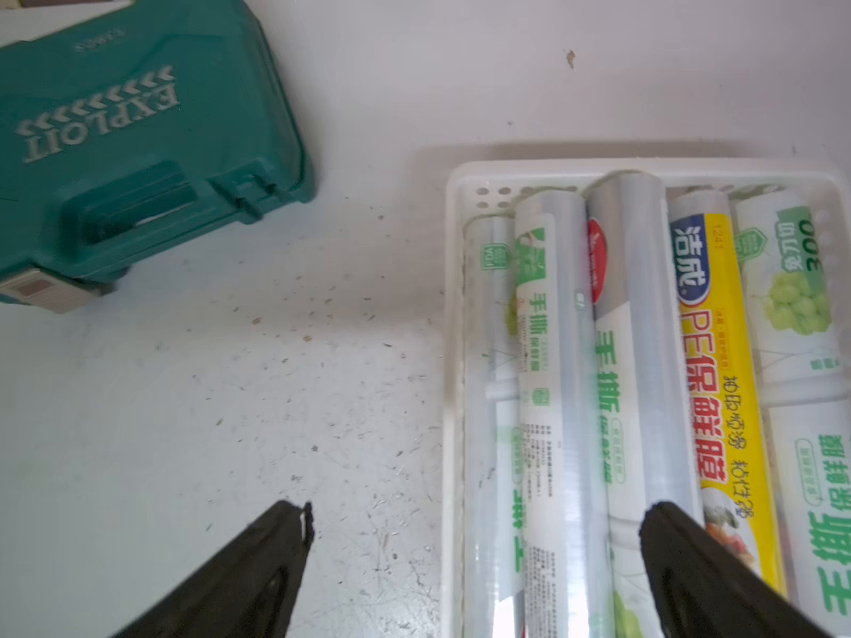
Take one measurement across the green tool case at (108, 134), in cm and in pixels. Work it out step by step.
Real size ≈ 18.3 cm
Opposite edges: (73, 26), (149, 256)
Size in the image = √((149 - 73)² + (256 - 26)²) = 242 px
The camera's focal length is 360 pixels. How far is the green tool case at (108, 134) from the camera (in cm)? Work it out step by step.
Distance = focal length · real size / size in the image = 360 · 18.3 / 242 = 27.2 cm
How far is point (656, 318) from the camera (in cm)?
19.8
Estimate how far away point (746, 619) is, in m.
0.062
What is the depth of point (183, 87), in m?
0.268
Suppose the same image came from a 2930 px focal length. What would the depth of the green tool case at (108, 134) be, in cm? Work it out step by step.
Distance = focal length · real size / size in the image = 2930 · 18.3 / 242 = 221.6 cm
